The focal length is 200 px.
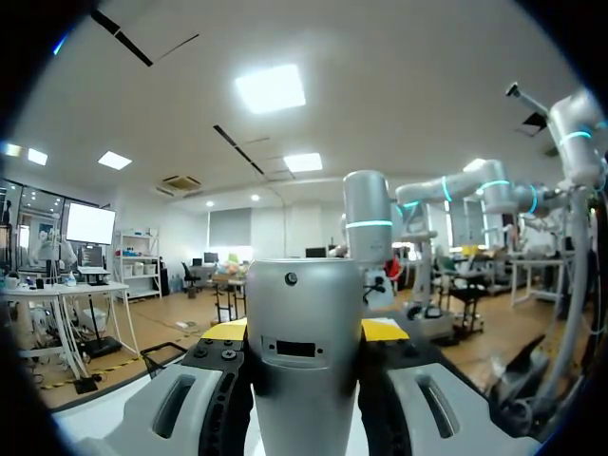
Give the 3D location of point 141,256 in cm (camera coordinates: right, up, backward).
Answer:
(-374.8, -47.0, -332.9)

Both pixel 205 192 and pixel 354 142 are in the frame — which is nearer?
pixel 354 142

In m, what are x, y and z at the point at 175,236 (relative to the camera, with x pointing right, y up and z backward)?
(-3.738, -0.030, -4.754)

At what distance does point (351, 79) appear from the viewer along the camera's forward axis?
1.495 m

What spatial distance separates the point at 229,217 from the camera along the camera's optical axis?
5479 millimetres

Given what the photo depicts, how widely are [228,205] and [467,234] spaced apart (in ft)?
20.527

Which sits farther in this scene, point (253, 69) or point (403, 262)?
point (403, 262)

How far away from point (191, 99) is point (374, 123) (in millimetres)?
2222

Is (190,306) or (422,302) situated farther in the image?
(190,306)

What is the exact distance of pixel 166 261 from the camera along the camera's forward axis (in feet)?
14.382

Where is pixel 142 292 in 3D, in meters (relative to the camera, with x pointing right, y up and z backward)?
(-3.877, -1.337, -3.379)

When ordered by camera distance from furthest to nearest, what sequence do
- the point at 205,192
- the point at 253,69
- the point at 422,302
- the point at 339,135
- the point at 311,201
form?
1. the point at 311,201
2. the point at 205,192
3. the point at 339,135
4. the point at 422,302
5. the point at 253,69

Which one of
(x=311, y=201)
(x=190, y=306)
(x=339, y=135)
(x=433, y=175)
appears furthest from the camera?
(x=311, y=201)

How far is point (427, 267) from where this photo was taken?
2.009 m

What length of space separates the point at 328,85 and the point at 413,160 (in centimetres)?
233.5

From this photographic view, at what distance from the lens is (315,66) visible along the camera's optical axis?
1347 millimetres

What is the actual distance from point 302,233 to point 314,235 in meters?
0.326

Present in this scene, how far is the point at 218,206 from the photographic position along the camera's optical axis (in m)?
5.312

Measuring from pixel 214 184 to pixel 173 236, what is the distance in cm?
210.4

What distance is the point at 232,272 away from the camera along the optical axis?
2254mm

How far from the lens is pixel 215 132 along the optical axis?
7.206 feet

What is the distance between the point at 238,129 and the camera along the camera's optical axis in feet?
7.344

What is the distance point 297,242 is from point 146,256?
385.9 centimetres
